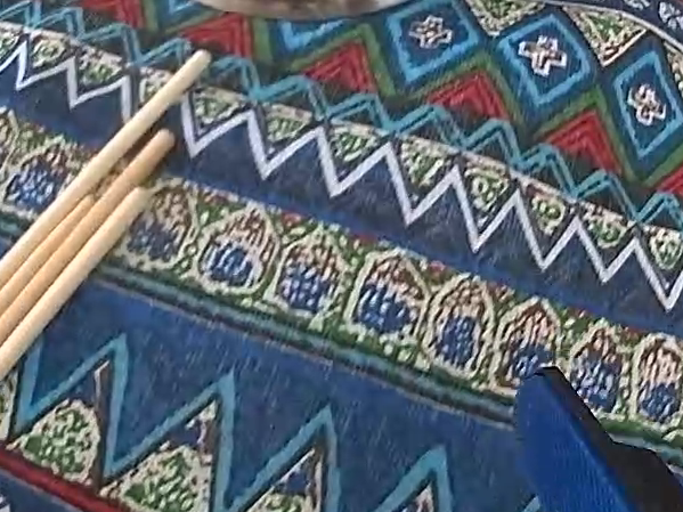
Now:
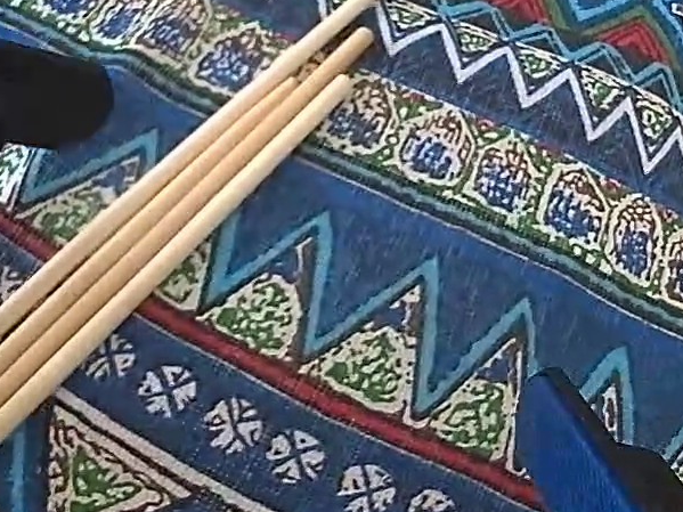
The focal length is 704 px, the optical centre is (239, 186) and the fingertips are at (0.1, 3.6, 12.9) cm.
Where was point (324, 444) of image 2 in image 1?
out of view
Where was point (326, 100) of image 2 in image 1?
[124, 214]
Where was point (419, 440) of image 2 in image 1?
out of view
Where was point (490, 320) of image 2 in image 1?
[290, 432]
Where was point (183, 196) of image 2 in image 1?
out of view
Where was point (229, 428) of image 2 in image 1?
out of view
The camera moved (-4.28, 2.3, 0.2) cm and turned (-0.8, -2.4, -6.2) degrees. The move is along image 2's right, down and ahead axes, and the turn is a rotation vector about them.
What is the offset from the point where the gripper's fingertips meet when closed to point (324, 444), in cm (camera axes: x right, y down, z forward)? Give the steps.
In image 1: out of view, so can't triangulate
Estimated depth ~ 12.9 cm
Right of the camera ~ 1.6 cm
Down from the camera ~ 5.0 cm
From the fingertips = (right, down, depth) - fingertips = (1.6, 5.0, 12.9) - (0.1, 3.6, 12.9) = (1.5, 1.4, 0.0) cm
Between the fingers? maybe
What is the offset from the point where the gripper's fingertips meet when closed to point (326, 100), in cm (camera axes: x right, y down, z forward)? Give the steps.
In image 1: (124, 214)
Lens distortion: small
Without the rotation = (124, 214) rotated by (0.8, 2.4, 6.2) degrees = (152, 193)
Shift in x = 152 - 326 = -174 px
Pixels from centre = 152 - 239 = -87 px
Depth = (focal length * move right - pixels from centre * move ahead) / shift = (704 * (-4.28) - (-87) * 0.2) / (-174) = (-3013.12 - (-17.4)) / (-174) = -2995.72 / (-174) = 17.2 cm
Right of the camera = (x - centre x) * depth / focal length = (326 - 239) * 17.2 / 704 = 2.1 cm
Down from the camera = (y - centre y) * depth / focal length = (100 - 186) * 17.2 / 704 = -2.1 cm
From the fingertips = (right, down, depth) - fingertips = (2.1, -2.1, 17.2) - (0.1, 3.6, 12.9) = (2.0, -5.7, 4.3) cm
Between the fingers? no
